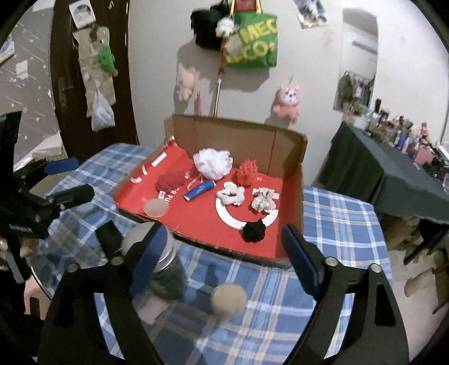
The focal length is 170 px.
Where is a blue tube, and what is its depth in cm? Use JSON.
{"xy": [209, 184], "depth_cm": 39.5}
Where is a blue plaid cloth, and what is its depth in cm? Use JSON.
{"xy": [343, 227], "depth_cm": 31.5}
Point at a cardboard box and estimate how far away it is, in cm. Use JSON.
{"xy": [278, 150], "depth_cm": 40.7}
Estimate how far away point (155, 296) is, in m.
0.20
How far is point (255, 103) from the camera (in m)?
1.14
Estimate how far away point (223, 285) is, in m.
0.17
